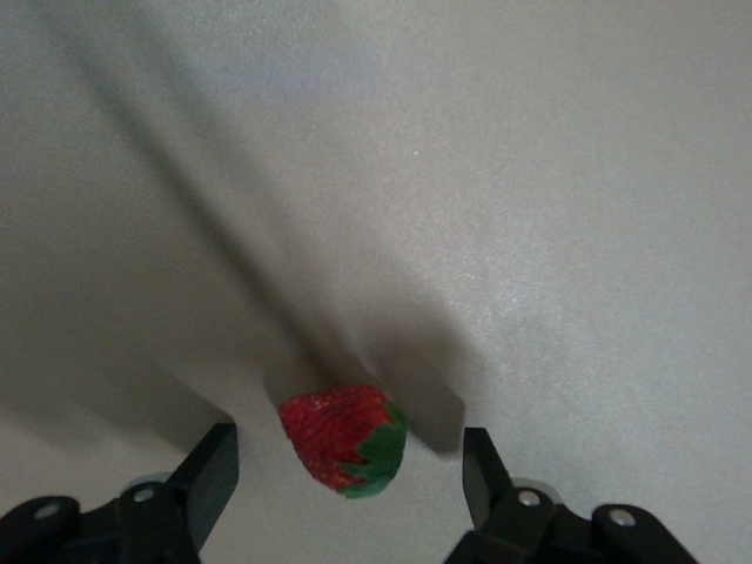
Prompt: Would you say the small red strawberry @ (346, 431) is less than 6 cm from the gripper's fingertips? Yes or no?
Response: yes

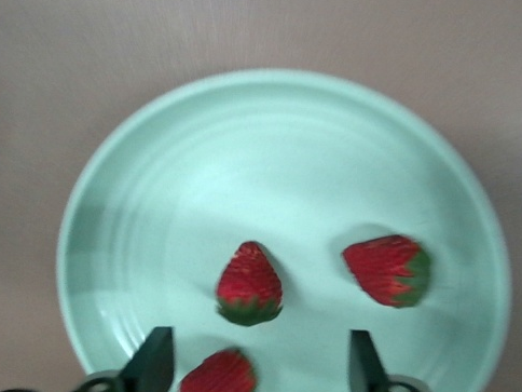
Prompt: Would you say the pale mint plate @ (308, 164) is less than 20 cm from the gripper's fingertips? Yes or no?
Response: yes

